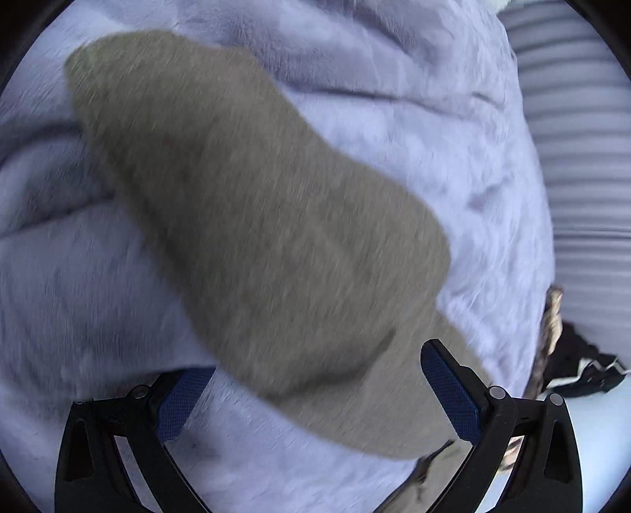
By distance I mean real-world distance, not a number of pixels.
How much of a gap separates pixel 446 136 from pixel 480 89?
11.9 centimetres

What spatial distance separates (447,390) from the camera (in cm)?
7.8

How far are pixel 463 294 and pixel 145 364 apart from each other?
0.26m

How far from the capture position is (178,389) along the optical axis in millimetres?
69

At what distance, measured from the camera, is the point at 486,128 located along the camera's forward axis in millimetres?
263

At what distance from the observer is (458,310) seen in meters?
0.21

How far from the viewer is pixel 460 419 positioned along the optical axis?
6.4 centimetres

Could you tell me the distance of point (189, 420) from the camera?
3.18 inches

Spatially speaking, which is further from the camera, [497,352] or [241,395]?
[497,352]

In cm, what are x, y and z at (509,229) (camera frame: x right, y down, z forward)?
(31.4, -6.6, 30.3)

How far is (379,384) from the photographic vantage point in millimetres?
131

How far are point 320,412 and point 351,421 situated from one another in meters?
0.03

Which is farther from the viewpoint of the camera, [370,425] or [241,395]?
[370,425]

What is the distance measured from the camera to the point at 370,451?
140 millimetres

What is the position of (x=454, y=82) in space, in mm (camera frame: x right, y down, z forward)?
(115, -157, 134)

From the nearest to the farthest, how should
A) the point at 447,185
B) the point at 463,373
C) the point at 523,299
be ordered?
the point at 463,373, the point at 447,185, the point at 523,299

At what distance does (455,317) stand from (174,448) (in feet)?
0.81

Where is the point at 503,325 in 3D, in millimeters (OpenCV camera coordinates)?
(298, 90, 299)

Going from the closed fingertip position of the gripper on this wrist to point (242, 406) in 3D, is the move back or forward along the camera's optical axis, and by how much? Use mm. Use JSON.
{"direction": "back", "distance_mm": 38}

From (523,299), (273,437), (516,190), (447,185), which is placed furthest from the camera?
(523,299)

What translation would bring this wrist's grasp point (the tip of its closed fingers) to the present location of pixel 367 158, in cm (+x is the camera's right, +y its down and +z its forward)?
(3.3, -10.7, 1.3)

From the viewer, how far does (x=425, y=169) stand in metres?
0.18

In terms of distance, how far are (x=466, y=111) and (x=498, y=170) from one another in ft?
0.43

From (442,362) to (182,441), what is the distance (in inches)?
4.73

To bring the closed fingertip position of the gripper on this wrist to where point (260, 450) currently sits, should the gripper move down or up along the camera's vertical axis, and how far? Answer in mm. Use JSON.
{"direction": "down", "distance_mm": 59}

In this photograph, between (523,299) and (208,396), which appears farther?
(523,299)

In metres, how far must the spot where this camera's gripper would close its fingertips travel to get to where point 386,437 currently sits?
0.11
